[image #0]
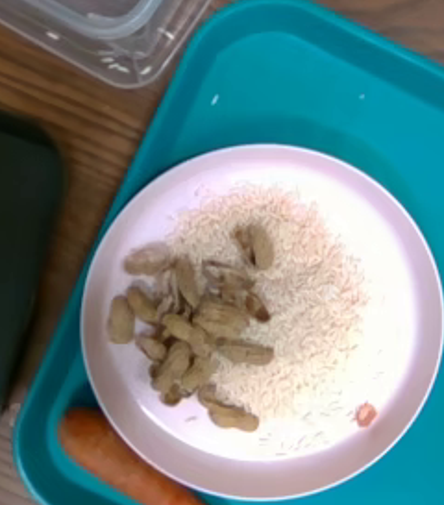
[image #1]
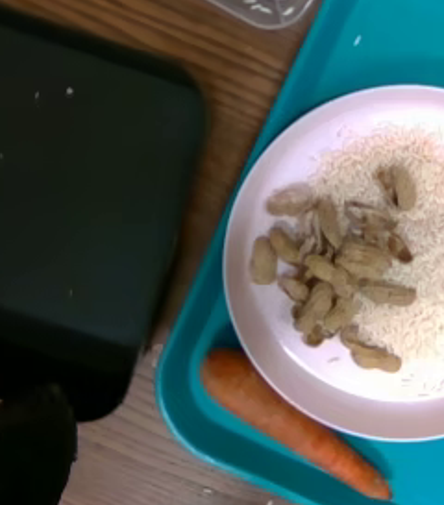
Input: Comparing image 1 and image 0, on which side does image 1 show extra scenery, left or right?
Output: Left.
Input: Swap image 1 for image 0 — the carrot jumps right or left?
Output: Left.
